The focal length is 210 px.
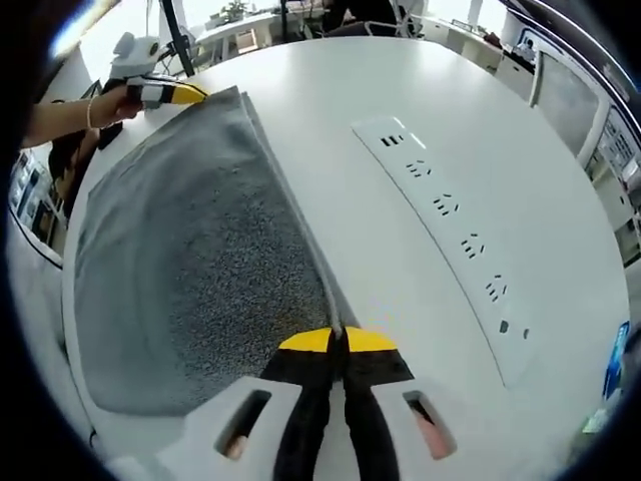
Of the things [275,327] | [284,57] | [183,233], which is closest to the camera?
[275,327]

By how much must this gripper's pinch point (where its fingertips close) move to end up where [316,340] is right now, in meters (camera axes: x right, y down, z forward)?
(-0.018, -0.004, -0.035)

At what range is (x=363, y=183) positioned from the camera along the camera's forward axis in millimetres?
168

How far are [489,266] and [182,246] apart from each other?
0.247 m

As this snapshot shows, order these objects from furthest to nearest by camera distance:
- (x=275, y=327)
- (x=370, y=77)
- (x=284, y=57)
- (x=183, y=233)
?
(x=284, y=57), (x=370, y=77), (x=183, y=233), (x=275, y=327)

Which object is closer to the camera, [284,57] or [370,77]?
[370,77]

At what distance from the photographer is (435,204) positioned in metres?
0.160

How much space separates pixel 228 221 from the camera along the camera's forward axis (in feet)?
0.479

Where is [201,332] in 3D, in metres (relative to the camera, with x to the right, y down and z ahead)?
(-0.087, 0.066, 0.112)

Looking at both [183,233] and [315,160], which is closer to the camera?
[183,233]

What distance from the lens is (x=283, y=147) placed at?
0.617 feet

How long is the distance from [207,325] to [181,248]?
0.066m

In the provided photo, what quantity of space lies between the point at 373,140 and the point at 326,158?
0.053m

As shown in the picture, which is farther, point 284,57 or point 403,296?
point 284,57

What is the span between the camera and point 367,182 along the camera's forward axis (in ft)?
0.554

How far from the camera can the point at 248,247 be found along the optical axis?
0.138 meters

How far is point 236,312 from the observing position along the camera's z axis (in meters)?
0.120

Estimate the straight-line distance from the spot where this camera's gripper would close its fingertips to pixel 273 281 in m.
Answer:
0.054

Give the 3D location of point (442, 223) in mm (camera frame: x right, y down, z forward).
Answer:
(88, -8, 152)

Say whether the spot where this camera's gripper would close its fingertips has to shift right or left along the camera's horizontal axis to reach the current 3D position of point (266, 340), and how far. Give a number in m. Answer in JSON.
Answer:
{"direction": "left", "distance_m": 0.050}

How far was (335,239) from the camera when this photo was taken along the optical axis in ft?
0.485

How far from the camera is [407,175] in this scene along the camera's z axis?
17.2cm

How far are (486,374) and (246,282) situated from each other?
18.9cm

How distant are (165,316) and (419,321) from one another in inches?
7.18

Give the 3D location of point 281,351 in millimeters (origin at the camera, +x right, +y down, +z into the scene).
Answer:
(-22, 51, 81)

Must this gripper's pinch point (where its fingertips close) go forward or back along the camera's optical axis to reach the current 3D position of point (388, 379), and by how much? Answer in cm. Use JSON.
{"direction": "back", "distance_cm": 6.6}
